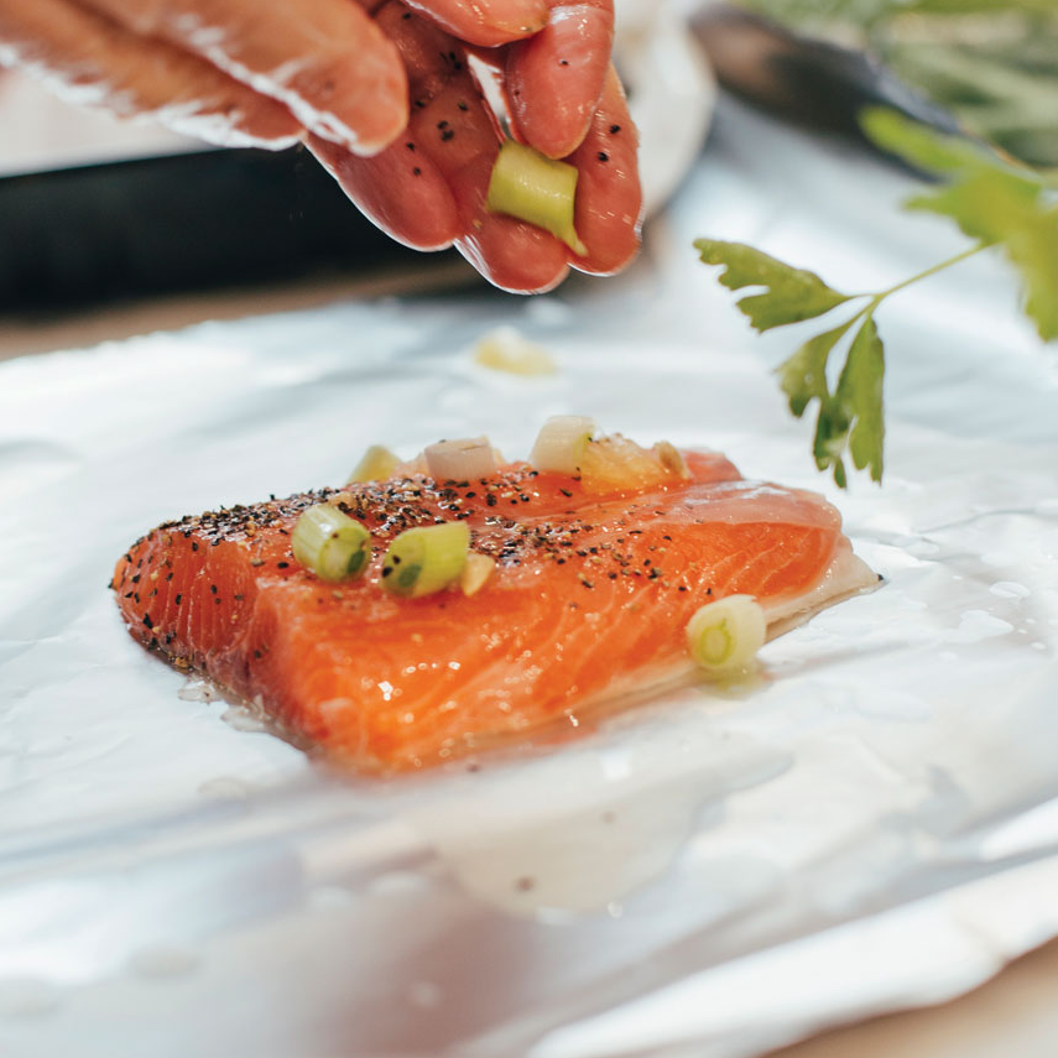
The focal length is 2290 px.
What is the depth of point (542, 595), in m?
0.373
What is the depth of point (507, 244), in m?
0.399
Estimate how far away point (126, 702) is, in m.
0.370
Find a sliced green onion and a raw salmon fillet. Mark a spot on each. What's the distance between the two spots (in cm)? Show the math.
Sliced green onion: at (535, 191), depth ≈ 39.0 cm
Raw salmon fillet: at (490, 641), depth ≈ 36.5 cm
Difference across the image ≈ 7.4 cm
Depth difference = 39.0 − 36.5 = 2.5 cm
Distance = √(difference across the image² + depth difference²) = √(7.4² + 2.5²) = 7.8 cm
